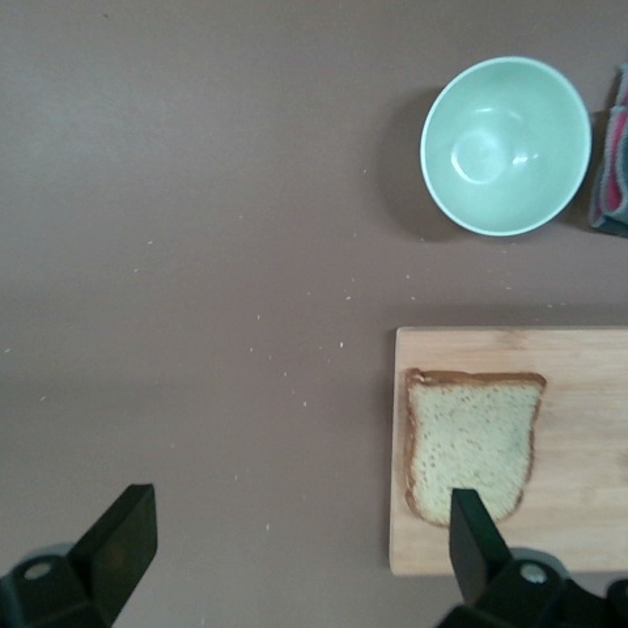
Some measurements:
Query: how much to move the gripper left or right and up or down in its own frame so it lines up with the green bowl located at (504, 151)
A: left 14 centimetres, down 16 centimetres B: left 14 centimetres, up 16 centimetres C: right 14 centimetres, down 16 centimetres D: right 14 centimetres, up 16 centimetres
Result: D
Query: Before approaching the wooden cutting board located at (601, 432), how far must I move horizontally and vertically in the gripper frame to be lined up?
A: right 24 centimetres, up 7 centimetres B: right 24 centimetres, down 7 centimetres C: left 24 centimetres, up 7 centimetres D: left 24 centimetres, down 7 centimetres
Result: B
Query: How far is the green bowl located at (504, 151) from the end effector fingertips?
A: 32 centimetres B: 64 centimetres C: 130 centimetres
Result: A
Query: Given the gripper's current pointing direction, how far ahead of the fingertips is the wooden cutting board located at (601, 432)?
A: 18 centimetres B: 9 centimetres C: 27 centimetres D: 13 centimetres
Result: C
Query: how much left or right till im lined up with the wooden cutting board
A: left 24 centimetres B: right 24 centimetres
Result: B
